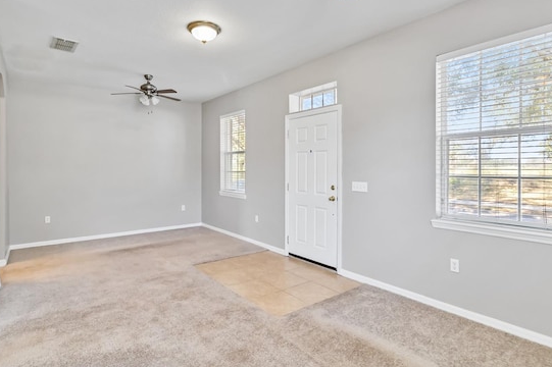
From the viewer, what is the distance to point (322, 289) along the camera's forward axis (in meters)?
3.50

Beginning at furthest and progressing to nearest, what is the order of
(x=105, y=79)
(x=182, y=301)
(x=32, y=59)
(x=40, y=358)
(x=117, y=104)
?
1. (x=117, y=104)
2. (x=105, y=79)
3. (x=32, y=59)
4. (x=182, y=301)
5. (x=40, y=358)

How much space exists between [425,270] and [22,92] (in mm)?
6189

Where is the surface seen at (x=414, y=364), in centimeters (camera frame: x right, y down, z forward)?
(92, 120, 218)

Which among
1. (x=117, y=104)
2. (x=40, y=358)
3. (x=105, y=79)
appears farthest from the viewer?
(x=117, y=104)

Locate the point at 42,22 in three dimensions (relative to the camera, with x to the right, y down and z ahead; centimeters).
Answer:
(-231, -159, 303)

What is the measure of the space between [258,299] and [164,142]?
14.3 feet

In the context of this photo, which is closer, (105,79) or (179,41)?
(179,41)

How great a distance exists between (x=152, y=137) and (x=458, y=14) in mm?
5351

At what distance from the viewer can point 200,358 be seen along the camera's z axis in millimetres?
2197

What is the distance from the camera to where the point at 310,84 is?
430 cm

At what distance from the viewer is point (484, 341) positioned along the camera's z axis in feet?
8.18

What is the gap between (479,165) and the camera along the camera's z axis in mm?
2808

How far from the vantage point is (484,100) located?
2.74 meters

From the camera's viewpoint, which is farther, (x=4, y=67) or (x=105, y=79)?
(x=105, y=79)

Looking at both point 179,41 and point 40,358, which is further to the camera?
point 179,41

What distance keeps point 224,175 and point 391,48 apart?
3.98 m

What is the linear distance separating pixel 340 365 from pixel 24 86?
19.4 ft

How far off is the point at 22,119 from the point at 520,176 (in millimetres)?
6479

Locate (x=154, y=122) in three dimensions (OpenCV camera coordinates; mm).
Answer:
(-2441, -1220, 6283)

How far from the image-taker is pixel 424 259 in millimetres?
3144

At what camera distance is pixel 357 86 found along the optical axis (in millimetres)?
3703

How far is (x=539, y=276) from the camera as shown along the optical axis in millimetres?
2480
